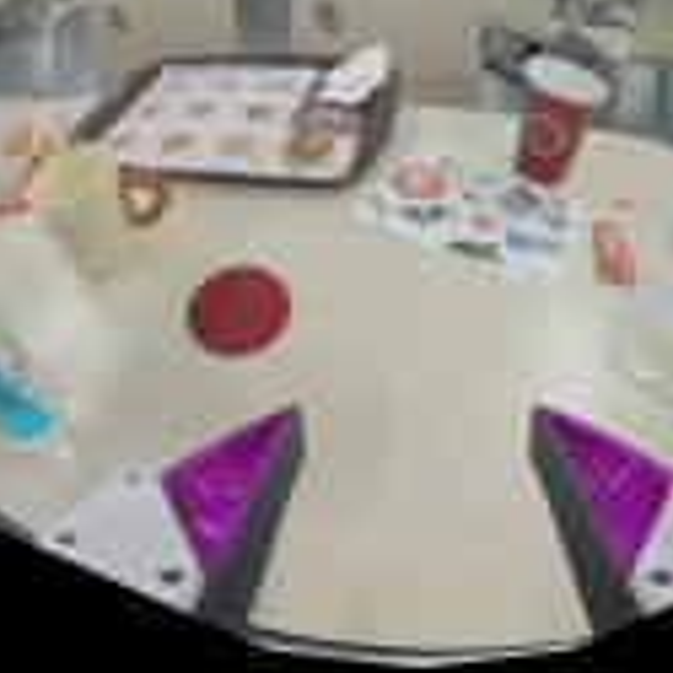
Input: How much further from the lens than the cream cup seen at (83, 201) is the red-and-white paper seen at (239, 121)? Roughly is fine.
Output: roughly 8 in
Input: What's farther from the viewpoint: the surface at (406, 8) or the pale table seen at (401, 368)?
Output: the surface at (406, 8)
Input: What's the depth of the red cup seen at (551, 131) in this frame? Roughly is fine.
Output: roughly 16 in
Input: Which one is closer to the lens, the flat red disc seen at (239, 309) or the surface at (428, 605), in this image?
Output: the surface at (428, 605)
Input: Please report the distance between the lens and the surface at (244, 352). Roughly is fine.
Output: roughly 14 in
